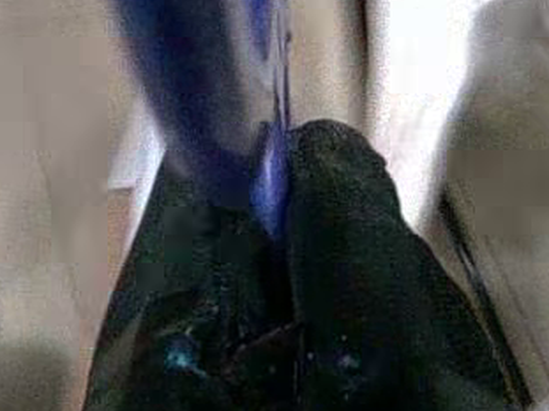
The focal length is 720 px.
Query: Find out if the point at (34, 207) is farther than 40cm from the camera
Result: yes
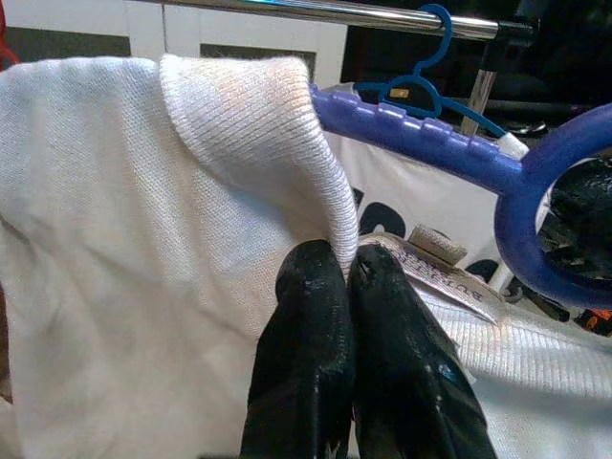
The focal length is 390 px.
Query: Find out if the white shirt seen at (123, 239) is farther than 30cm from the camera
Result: no
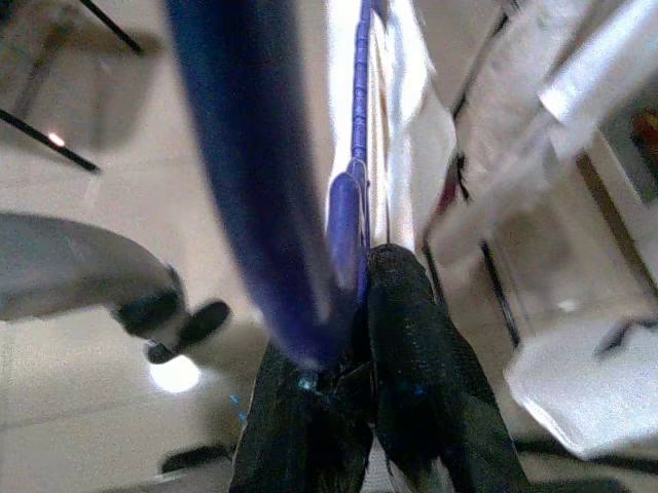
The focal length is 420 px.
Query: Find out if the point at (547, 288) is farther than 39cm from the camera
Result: yes
